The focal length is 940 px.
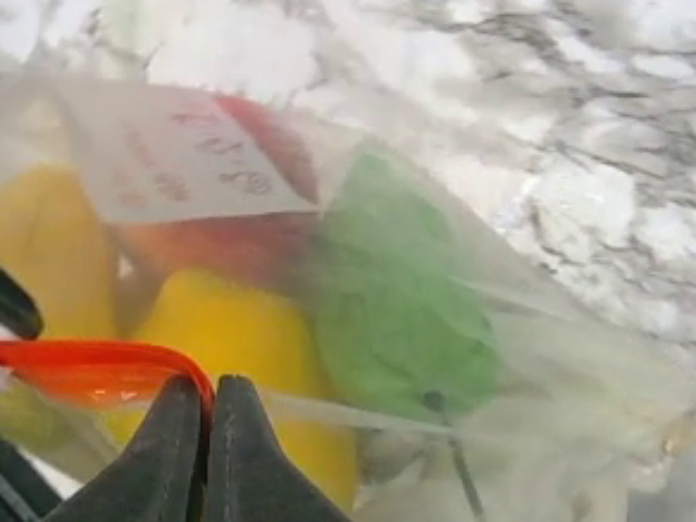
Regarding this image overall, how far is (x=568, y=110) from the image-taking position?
1.270 feet

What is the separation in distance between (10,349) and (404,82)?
0.292 metres

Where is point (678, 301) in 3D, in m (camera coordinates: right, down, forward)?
(0.121, 0.015, 0.358)

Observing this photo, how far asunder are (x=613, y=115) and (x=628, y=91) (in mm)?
10

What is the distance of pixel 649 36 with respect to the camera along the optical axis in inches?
14.88

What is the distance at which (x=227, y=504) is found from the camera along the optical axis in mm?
90

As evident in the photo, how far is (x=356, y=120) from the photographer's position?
0.429 metres

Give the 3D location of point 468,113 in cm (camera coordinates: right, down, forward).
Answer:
(5.0, -6.3, 40.5)

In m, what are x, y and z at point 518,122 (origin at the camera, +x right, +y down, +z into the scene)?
(0.069, -0.057, 0.395)

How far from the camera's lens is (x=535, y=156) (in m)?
0.390

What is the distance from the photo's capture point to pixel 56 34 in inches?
20.58

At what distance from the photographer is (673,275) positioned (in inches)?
14.17

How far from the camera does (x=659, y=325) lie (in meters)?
0.359

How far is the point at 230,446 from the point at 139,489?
0.016 metres

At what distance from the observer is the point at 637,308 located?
0.363 metres
